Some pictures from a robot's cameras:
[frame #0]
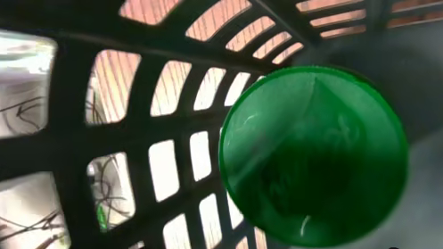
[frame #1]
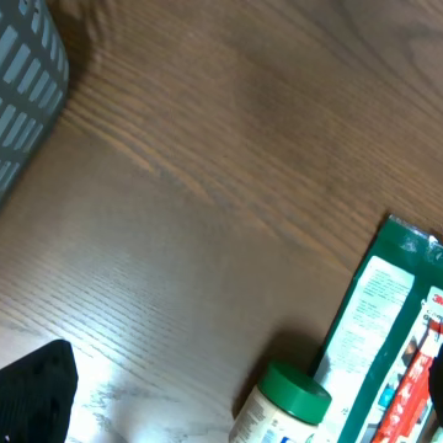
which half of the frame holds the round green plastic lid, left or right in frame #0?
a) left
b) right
b)
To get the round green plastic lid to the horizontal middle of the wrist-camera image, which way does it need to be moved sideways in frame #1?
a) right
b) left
b)
